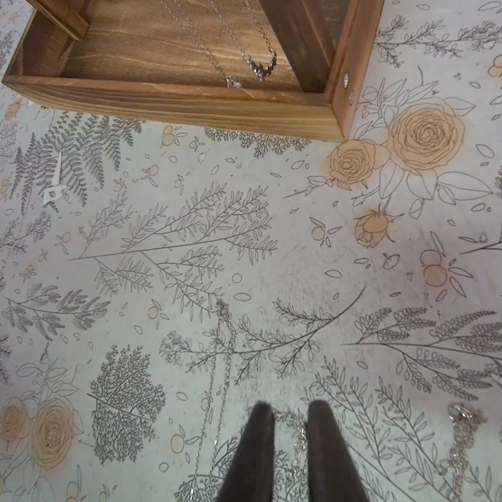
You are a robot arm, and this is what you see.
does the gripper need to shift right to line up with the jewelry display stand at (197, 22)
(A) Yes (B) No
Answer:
B
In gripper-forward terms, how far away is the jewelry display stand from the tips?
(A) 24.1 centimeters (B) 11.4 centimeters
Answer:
A
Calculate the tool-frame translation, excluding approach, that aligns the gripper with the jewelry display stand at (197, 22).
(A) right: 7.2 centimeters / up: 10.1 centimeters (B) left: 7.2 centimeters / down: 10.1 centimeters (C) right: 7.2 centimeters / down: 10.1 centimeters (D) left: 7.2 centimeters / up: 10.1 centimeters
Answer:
D
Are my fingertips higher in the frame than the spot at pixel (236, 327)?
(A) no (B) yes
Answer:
A
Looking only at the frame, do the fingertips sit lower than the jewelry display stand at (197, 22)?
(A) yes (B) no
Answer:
A
